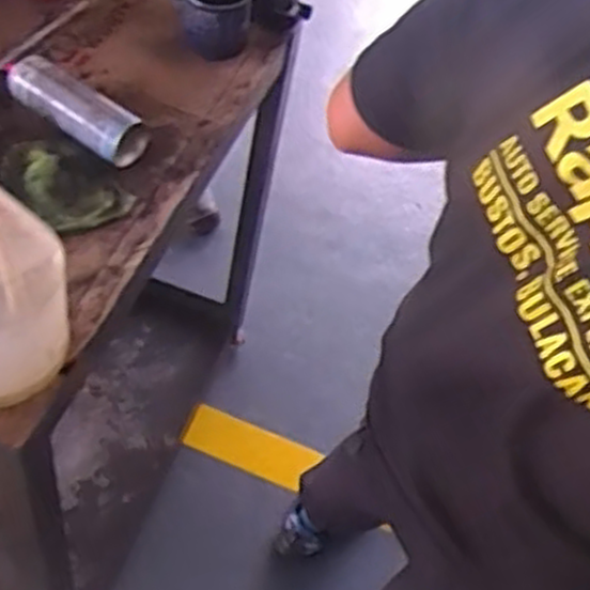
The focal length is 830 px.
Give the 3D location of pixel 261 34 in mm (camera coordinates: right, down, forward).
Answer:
(-52, -400, 1268)

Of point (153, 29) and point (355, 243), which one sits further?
point (355, 243)

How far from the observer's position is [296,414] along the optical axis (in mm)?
1879

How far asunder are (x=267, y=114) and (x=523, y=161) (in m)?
0.81

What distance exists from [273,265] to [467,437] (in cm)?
142.9

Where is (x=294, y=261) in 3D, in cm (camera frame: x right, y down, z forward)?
(-0.2, -8.6, 211.3)

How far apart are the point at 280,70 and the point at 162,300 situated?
2.425ft

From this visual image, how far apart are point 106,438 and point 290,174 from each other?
887 mm

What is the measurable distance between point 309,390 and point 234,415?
202 millimetres

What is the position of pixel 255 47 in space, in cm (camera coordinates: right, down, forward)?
(-6.1, -38.4, 128.2)

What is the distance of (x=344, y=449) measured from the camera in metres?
1.29

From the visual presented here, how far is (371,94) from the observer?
0.66 meters

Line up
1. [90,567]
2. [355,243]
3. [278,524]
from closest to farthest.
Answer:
[90,567]
[278,524]
[355,243]

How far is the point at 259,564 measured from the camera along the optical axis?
63.90 inches

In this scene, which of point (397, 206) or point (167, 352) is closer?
point (167, 352)

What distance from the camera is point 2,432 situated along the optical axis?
0.80 metres

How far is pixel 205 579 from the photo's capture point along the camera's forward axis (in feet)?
5.38

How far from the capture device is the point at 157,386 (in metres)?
1.79

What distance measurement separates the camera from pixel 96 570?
1487 mm

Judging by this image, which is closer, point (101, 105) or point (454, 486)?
point (454, 486)

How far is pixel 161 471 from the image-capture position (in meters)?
1.62

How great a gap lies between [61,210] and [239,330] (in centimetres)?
87.7

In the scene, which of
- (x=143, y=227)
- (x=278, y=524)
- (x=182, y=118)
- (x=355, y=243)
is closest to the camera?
(x=143, y=227)
